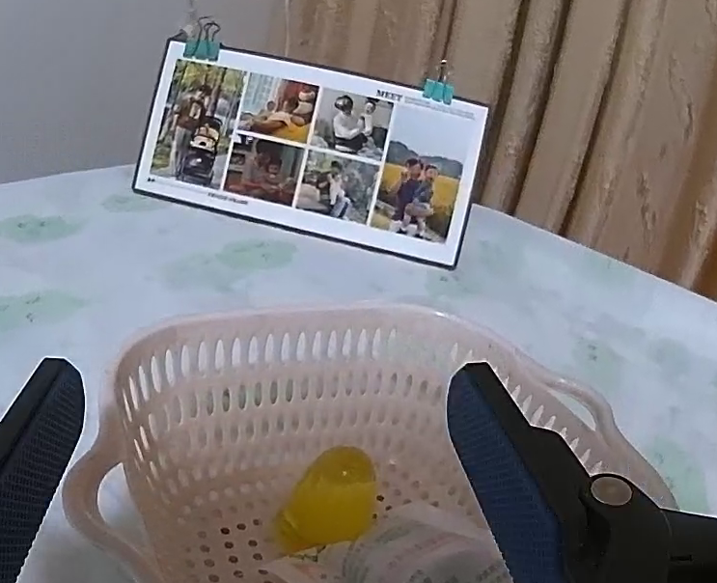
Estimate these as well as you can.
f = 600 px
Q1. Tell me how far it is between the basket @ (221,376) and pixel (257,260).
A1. 22.1 centimeters

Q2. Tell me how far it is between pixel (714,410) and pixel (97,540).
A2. 41.4 centimeters

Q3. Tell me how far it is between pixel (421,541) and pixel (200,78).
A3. 43.0 centimeters

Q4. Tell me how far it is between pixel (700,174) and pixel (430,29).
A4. 52.1 centimeters

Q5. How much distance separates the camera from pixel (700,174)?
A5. 81.9 centimeters

